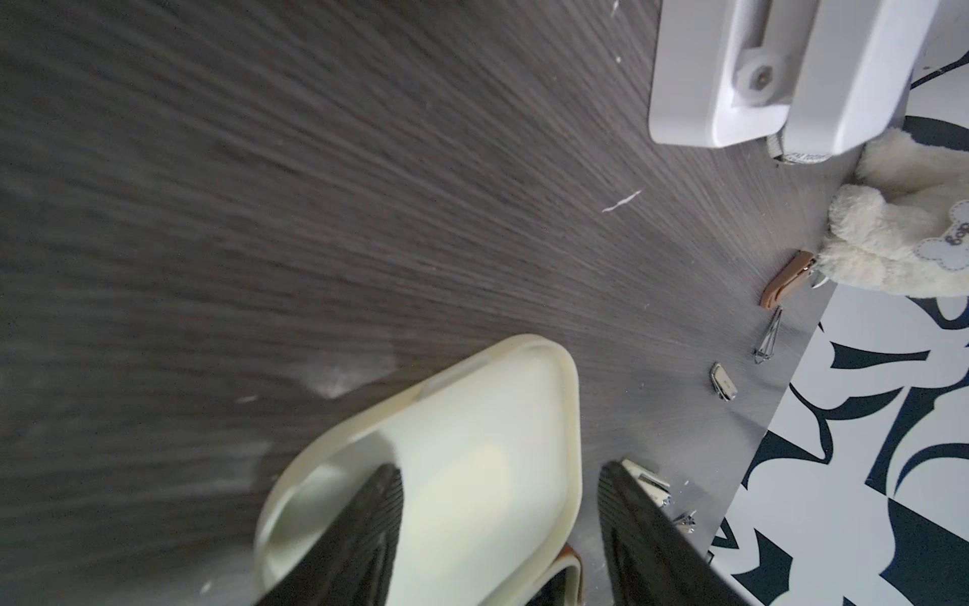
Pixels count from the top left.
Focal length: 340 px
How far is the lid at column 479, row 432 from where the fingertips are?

18 mm, roughly.

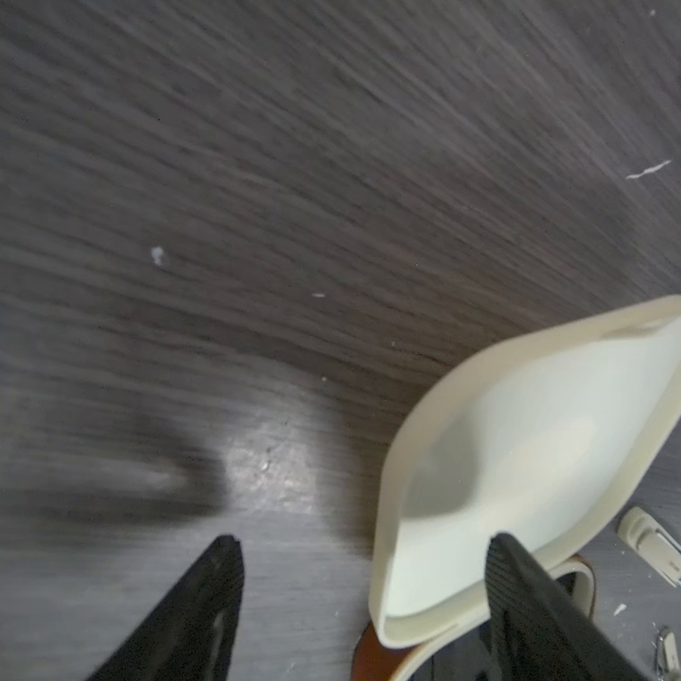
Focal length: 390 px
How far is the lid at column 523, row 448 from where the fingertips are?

54 mm, roughly.

